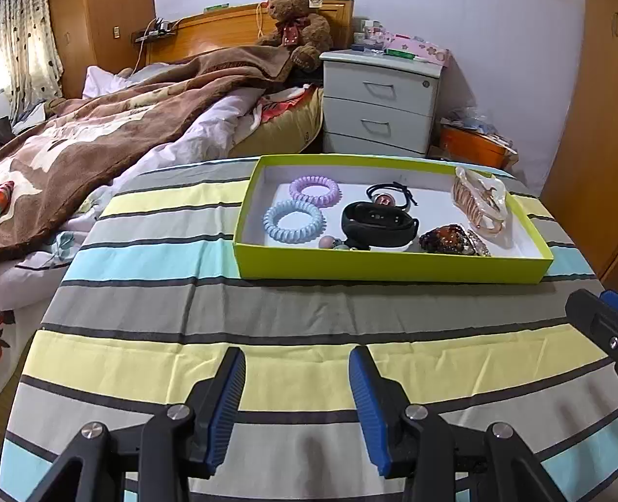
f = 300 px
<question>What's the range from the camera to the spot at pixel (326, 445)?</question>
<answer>Depth: 136 mm.</answer>
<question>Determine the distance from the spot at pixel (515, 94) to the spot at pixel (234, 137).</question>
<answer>My estimate is 1207 mm.</answer>
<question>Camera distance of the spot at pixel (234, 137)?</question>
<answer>Maybe 738 mm.</answer>
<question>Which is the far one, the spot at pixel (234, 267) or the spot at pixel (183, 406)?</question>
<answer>The spot at pixel (234, 267) is deeper.</answer>
